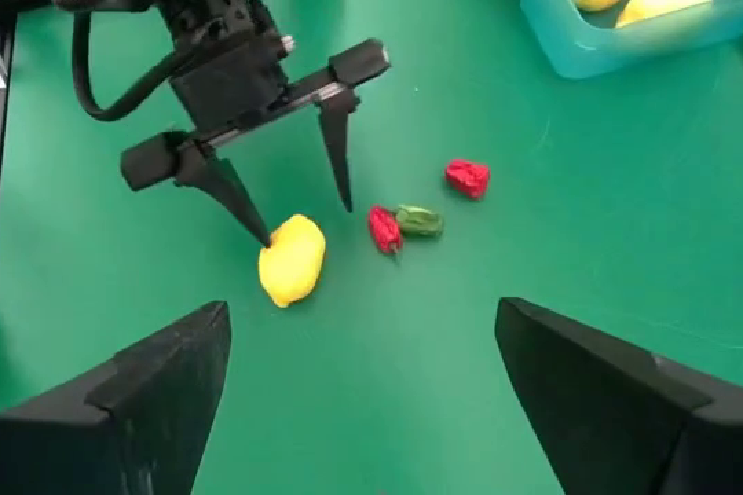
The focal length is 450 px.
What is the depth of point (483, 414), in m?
0.319
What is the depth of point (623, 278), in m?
0.340
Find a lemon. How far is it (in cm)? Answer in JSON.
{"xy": [292, 259], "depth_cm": 34.0}
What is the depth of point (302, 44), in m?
0.460
